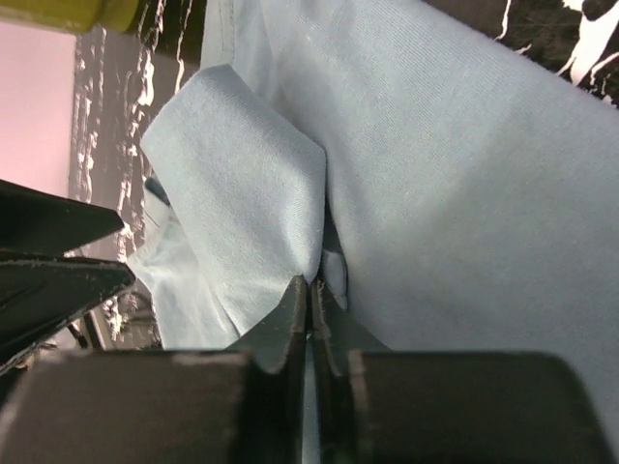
Robot, how far are your fingertips from the cloth at pixel (474, 169)? A rough figure will do.
Estimated at 7 cm.
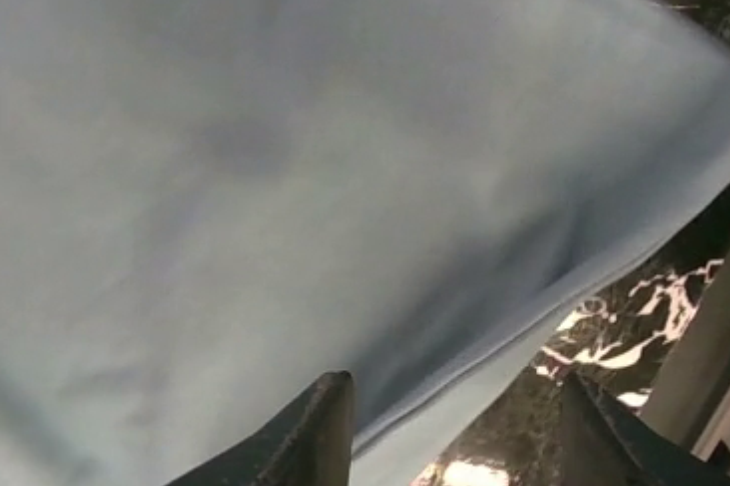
Robot, how far are your fingertips from the blue-grey cloth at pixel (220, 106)? A rough figure will do.
Estimated at 9 cm.
